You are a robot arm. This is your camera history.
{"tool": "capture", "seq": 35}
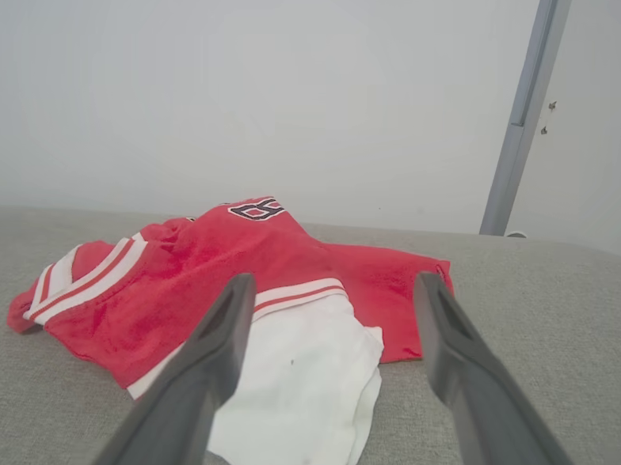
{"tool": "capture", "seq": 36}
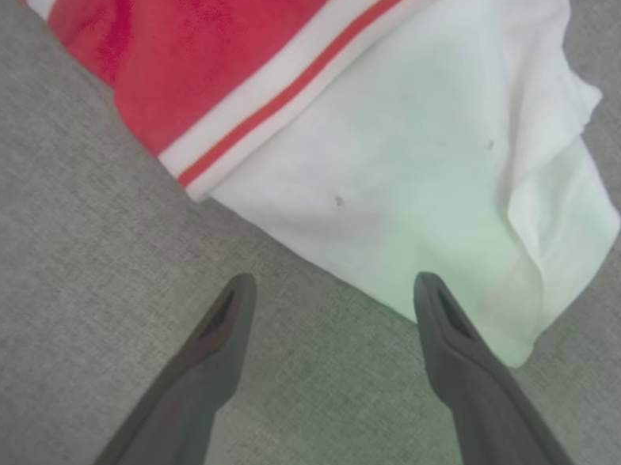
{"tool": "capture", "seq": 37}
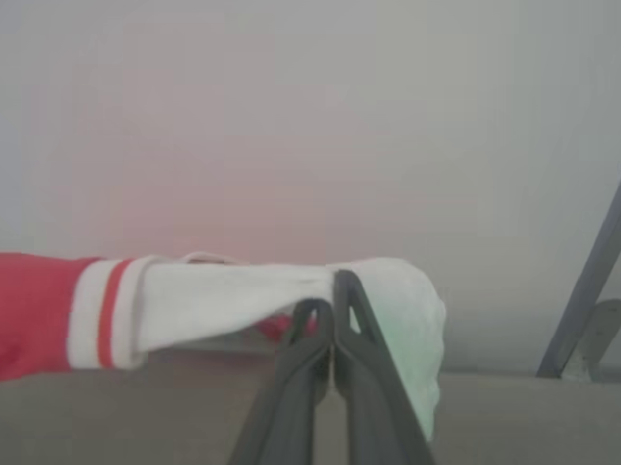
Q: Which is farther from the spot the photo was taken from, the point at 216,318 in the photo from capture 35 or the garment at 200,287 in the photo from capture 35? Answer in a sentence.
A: Looking at the point at 216,318 in the photo from capture 35 and the garment at 200,287 in the photo from capture 35, the one further back is the garment at 200,287 in the photo from capture 35.
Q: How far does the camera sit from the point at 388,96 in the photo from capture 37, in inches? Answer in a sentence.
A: The point at 388,96 in the photo from capture 37 appears at a camera distance of 12.6 inches.
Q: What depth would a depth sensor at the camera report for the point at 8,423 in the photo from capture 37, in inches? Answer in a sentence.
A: The photo places the point at 8,423 in the photo from capture 37 at a depth of 14.7 inches.
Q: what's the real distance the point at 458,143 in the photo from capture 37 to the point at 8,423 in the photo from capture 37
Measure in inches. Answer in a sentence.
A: The real-world distance between the point at 458,143 in the photo from capture 37 and the point at 8,423 in the photo from capture 37 is approximately 19.3 inches.
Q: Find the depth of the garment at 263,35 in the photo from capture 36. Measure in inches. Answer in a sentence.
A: The garment at 263,35 in the photo from capture 36 lies at roughly 4.5 inches from the camera.
